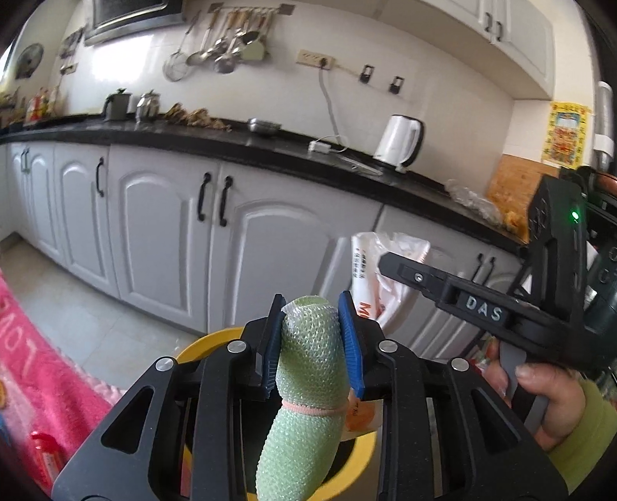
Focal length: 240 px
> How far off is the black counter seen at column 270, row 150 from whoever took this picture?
0.473 m.
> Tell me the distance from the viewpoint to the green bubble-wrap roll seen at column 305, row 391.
0.093 m.
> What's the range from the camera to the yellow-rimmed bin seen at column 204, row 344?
0.294 m.
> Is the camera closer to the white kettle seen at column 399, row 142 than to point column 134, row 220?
No.
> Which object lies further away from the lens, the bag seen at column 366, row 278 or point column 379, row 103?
Point column 379, row 103.
